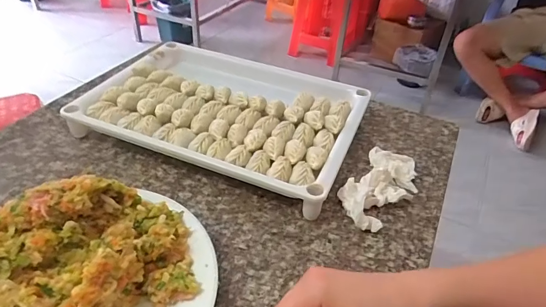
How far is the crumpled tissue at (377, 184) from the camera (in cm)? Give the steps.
Opposite edges: (348, 216), (410, 157)
True size ≈ 10.8 cm
Size in pixels = √((410 - 348)² + (216 - 157)²) = 86 px
Focal length ≈ 390 px
Distance from the camera = focal length · true size / size in pixels = 390 · 10.8 / 86 = 49.0 cm
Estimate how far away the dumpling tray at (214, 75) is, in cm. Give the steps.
Opposite edges: (65, 104), (328, 196)
True size ≈ 41.1 cm
Size in pixels = √((328 - 65)² + (196 - 104)²) = 279 px
Distance from the camera = focal length · true size / size in pixels = 390 · 41.1 / 279 = 57.5 cm
